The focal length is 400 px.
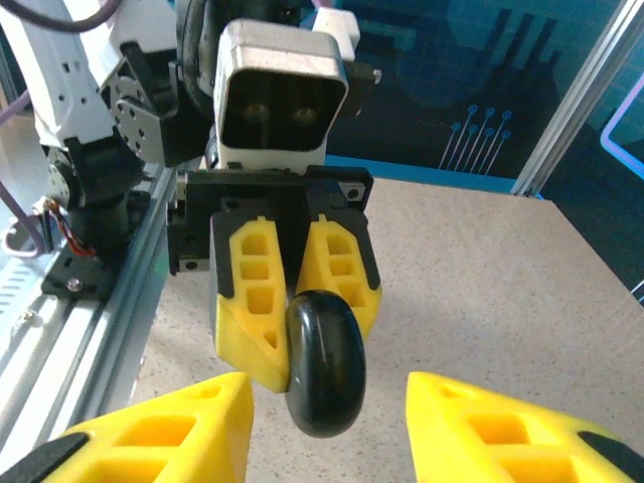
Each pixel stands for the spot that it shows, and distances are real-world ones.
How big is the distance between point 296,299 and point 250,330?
1.9 cm

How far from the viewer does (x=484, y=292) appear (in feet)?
1.843

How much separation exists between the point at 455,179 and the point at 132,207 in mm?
630

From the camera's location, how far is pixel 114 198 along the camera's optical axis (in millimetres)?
432

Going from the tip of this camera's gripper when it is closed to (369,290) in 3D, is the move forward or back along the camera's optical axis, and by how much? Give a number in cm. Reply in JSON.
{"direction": "forward", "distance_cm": 6.7}

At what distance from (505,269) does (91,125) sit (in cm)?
58.0

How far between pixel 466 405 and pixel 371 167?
758 mm

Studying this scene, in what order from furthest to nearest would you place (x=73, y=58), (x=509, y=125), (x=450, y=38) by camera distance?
(x=509, y=125) > (x=450, y=38) > (x=73, y=58)

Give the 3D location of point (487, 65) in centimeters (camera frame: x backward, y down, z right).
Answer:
(-71.0, -32.7, 29.8)

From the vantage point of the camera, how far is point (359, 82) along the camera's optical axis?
152mm

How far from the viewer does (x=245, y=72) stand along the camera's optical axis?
0.124 m

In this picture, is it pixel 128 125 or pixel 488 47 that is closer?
pixel 128 125

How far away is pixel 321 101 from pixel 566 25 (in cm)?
75.5

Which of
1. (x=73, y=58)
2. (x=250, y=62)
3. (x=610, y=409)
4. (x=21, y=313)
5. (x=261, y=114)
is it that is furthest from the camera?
(x=610, y=409)

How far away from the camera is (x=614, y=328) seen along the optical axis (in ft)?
1.830

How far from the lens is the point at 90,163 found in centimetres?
38.4

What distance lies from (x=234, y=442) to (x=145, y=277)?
436 millimetres

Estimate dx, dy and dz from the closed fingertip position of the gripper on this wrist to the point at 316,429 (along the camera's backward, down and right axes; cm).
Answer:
(-3.3, 2.4, -0.4)

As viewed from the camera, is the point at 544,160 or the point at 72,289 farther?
the point at 544,160

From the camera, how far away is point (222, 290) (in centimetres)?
14.1

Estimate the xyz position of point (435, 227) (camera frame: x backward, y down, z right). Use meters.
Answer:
(-0.661, -0.030, 0.187)

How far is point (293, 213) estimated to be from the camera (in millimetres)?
189

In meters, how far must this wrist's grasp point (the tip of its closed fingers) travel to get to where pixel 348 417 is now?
0.037

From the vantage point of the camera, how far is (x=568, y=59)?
2.344 feet

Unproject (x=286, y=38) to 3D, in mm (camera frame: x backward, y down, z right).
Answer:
(-133, -70, -13)

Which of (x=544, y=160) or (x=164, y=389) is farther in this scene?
(x=544, y=160)

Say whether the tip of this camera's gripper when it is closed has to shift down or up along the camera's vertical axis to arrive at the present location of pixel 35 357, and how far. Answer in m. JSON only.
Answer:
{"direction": "down", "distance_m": 0.072}
